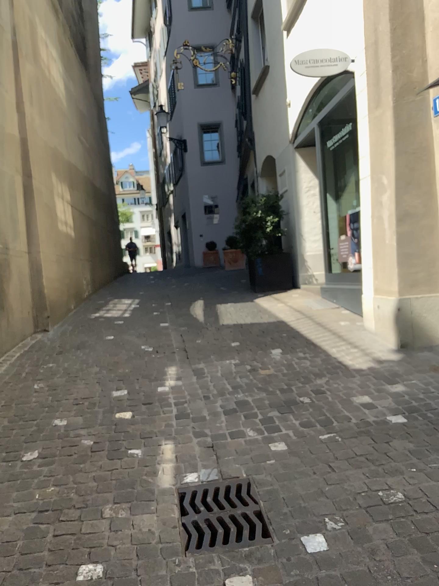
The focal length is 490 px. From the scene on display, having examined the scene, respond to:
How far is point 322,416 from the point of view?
3082mm

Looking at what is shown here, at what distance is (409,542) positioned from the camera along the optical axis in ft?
6.31

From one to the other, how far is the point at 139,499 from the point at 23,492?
606mm

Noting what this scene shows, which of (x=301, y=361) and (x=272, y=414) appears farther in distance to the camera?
(x=301, y=361)

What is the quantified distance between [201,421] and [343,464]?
1000mm

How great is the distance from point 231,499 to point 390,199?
301 cm

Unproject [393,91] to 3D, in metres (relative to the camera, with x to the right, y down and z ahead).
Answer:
(1.52, -1.75, 4.29)

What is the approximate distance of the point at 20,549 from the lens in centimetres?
202

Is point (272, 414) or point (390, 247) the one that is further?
point (390, 247)

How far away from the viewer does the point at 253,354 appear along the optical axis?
4.44 m

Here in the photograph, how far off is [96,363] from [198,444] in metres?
1.86

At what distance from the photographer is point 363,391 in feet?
11.2

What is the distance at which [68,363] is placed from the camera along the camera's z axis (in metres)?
4.45

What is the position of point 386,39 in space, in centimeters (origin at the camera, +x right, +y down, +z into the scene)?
(145, -220, 428)

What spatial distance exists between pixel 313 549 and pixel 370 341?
2811 mm

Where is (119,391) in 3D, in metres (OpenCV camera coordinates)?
(-0.77, 0.76, 3.73)

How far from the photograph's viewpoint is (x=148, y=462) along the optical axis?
2.67 meters

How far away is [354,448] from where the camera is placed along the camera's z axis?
8.69 ft

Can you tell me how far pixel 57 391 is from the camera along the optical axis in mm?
3773

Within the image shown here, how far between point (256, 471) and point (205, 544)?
0.56 metres
